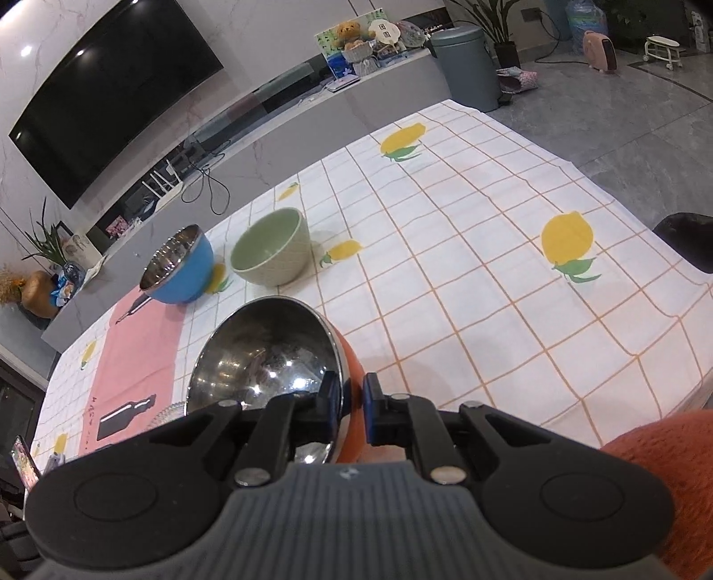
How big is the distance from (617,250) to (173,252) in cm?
56.4

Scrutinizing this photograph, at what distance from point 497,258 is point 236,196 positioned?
1.50m

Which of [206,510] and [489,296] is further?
[489,296]

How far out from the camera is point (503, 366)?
208mm

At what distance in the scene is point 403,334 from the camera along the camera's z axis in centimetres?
26.3

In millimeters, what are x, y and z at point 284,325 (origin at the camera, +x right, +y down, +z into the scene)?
(-37, 13, 183)

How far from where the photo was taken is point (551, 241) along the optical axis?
24.8 centimetres

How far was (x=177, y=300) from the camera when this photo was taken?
17.03 inches

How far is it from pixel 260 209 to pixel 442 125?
328 mm

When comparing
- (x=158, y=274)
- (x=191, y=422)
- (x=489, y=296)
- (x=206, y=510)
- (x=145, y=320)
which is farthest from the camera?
(x=145, y=320)

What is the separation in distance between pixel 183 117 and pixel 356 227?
1.59 metres

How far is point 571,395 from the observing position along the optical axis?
6.78 inches

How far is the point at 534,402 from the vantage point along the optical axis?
18.3 centimetres

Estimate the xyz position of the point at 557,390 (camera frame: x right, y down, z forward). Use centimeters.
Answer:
(13.1, 5.7, 17.9)

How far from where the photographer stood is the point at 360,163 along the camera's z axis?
47.8cm

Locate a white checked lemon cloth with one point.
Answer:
[489, 277]

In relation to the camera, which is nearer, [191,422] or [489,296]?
[191,422]

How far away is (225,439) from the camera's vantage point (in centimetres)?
7.3

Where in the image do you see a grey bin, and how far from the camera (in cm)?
(466,66), 107.9 cm
